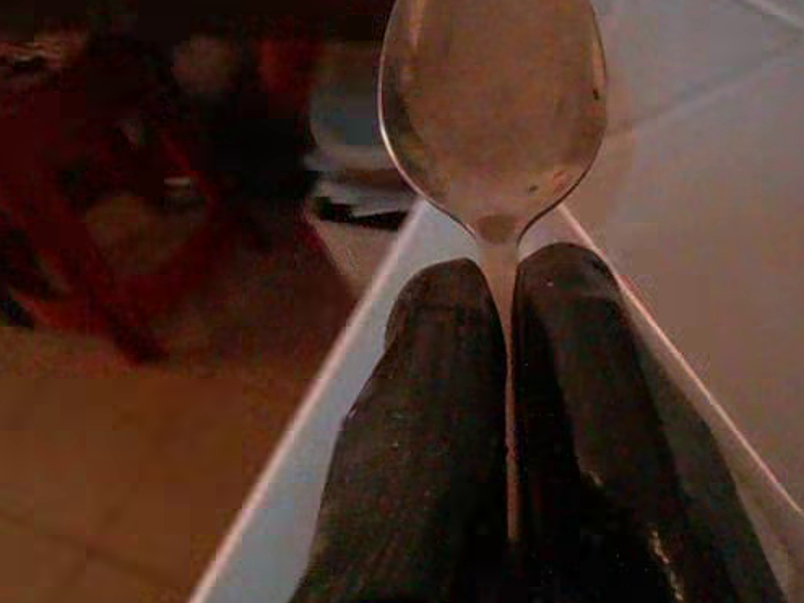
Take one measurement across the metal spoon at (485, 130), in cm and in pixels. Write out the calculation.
Actual size ~ 4.1 cm
Endpoints: (382, 130), (605, 130)
Size in pixels = 605 - 382 = 223 px
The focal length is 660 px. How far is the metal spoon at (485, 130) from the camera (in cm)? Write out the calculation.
Depth = focal length * actual size / size in pixels = 660 * 4.1 / 223 = 12.1 cm
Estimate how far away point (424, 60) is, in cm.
12.3
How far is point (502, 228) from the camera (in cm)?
11.7
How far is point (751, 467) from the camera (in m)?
0.12
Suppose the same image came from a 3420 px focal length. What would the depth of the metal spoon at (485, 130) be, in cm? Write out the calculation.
Depth = focal length * actual size / size in pixels = 3420 * 4.1 / 223 = 62.9 cm
